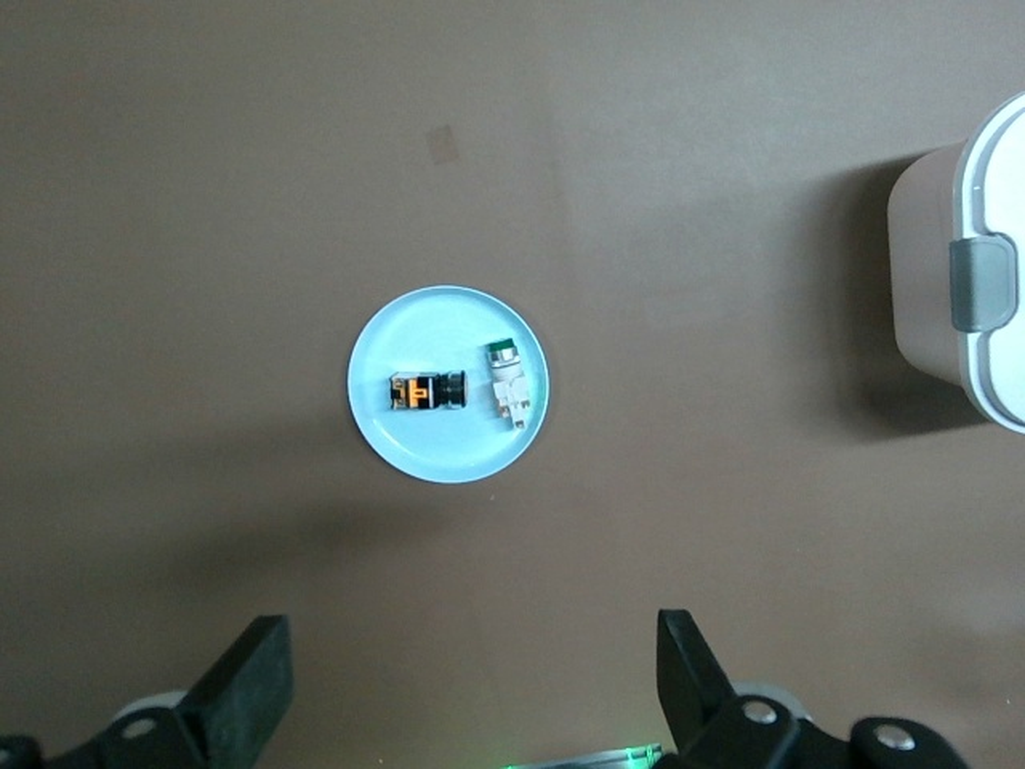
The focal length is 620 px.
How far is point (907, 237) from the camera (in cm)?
51.4
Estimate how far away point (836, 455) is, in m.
0.600
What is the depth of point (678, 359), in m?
0.583
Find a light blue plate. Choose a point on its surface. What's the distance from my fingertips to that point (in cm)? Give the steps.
Where the fingertips would meet: at (478, 626), depth ≈ 16.4 cm
Light blue plate: at (439, 329), depth ≈ 57.5 cm
Forward = object depth - fingertip depth = 57.5 - 16.4 = 41.1 cm
Right of the fingertips ≈ -6.2 cm
Down from the fingertips ≈ -12.0 cm
Total distance = sqrt(forward^2 + right^2 + down^2) = sqrt(41.1^2 + (-6.2)^2 + (-12.0)^2) = 43.3 cm
